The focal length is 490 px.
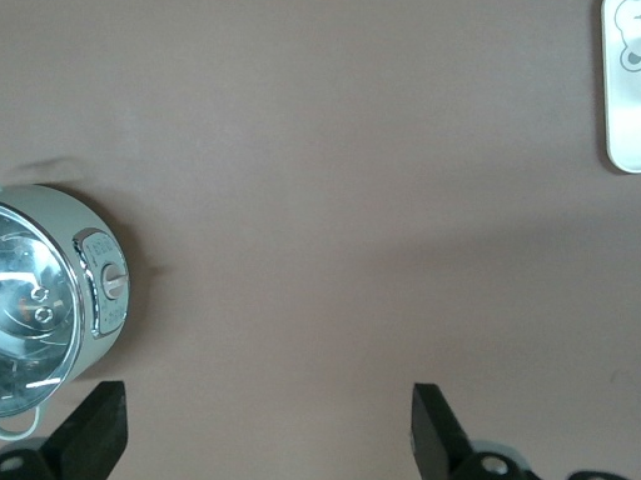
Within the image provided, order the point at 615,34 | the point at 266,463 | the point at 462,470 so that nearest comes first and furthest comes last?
the point at 462,470
the point at 615,34
the point at 266,463

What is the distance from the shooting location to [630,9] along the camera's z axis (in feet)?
1.822

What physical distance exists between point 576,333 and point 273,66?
497mm

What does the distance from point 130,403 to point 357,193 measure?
0.410m

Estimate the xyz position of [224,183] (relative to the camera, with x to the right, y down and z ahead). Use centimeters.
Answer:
(-11.9, -7.1, 59.6)

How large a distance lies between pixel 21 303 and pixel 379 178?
1.441 feet

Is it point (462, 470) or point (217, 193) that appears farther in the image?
point (217, 193)

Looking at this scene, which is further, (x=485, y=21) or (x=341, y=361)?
(x=341, y=361)

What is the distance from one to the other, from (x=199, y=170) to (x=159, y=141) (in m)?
0.061

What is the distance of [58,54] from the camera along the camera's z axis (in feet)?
1.879

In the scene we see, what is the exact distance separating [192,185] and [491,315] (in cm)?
40.7

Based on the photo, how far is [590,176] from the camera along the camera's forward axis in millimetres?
588

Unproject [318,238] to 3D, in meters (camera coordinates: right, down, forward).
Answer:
(-0.003, -0.003, 0.605)

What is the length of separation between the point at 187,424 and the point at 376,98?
48.8 cm

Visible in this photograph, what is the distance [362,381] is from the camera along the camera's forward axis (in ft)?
2.077

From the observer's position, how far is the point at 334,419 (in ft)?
2.106

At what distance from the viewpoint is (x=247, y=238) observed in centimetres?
60.6

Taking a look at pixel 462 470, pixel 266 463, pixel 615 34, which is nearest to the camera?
pixel 462 470

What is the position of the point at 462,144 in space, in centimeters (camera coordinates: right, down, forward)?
(16.9, -11.5, 58.5)

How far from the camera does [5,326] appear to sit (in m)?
0.541

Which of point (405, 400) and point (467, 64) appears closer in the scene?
point (467, 64)

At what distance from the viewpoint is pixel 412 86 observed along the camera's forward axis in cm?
57.5

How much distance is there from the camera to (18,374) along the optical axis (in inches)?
21.28
